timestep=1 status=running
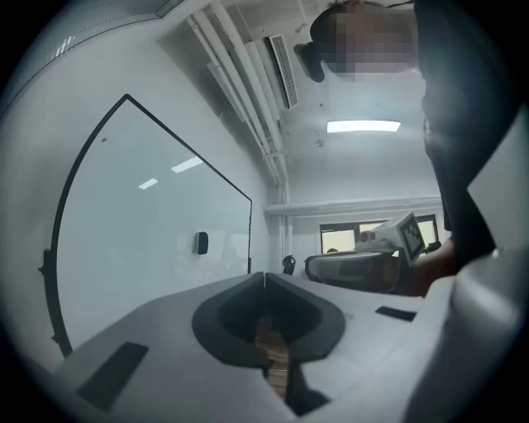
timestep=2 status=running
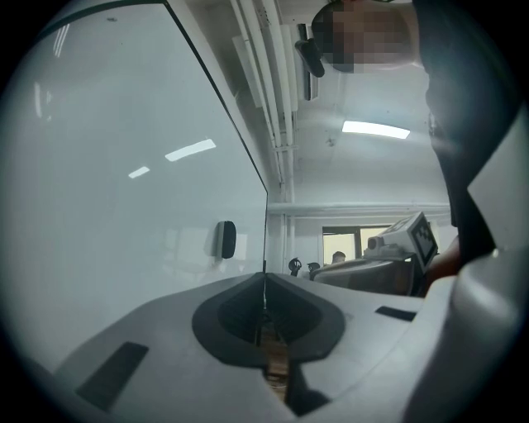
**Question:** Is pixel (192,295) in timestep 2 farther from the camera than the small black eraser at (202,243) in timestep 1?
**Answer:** No.

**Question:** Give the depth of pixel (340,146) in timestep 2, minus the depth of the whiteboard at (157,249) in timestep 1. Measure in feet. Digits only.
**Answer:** 6.7

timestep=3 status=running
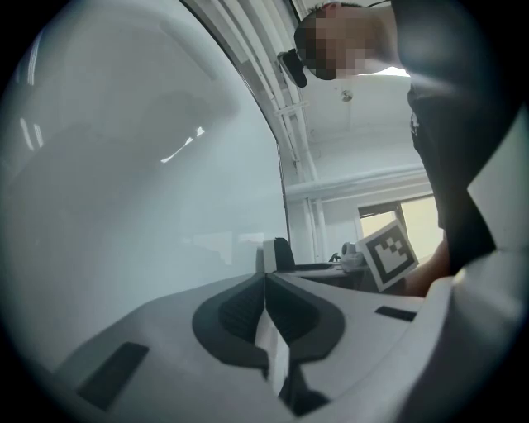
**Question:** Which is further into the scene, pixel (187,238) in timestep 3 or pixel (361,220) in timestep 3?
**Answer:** pixel (361,220) in timestep 3

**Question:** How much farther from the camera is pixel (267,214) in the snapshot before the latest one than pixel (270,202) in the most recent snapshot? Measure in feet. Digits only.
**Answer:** 8.2

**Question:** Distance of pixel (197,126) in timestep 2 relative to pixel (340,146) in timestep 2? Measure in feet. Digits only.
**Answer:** 10.5

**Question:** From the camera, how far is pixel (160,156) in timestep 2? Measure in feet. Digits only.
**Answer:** 0.6

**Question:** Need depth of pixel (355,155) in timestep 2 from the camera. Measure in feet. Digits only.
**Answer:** 8.5

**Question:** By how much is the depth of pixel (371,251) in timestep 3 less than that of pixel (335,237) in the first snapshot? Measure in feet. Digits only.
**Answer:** 8.6

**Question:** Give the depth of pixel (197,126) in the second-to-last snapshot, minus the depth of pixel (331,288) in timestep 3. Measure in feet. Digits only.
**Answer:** 0.7

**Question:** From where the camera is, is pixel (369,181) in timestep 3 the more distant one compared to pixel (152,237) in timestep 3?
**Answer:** Yes.

